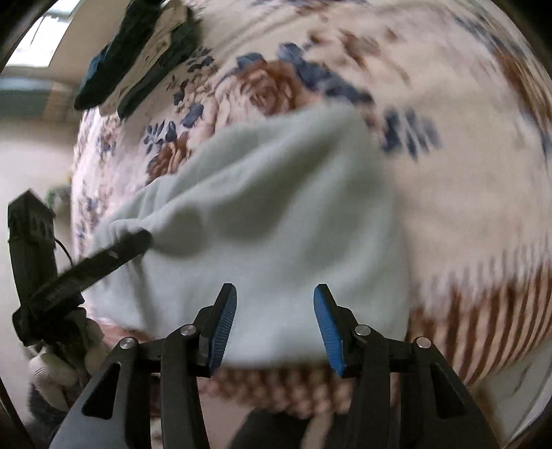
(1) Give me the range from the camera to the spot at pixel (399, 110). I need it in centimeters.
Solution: roughly 18.0 cm
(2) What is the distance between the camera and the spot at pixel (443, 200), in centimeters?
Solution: roughly 17.0 cm
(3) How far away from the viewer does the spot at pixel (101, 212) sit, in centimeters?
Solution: roughly 49.8 cm
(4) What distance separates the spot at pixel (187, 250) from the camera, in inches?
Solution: roughly 9.1 in
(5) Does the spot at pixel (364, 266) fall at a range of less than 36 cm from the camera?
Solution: yep
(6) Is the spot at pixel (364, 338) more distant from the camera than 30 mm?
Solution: yep
